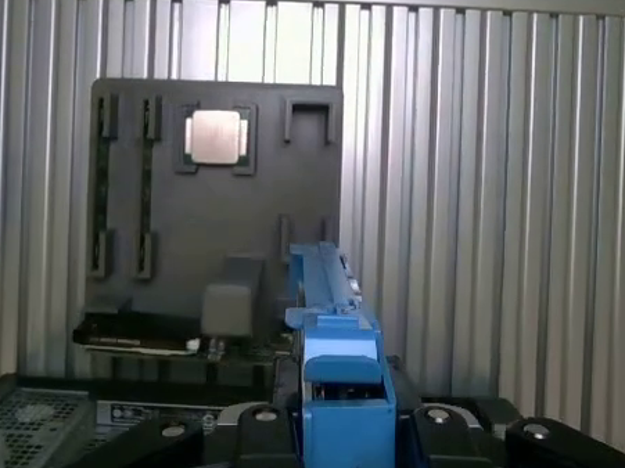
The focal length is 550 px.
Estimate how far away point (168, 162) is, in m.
0.446
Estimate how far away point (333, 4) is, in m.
0.455
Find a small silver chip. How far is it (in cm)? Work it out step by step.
Location: (216, 133)
Endpoints: (186, 137), (247, 137)
Apparent size = 247 - 186 = 61 px
Physical size ≈ 4.8 cm
Distance from the camera = focal length × physical size / apparent size = 550 × 4.8 / 61 = 43.3 cm
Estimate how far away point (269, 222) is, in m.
0.446
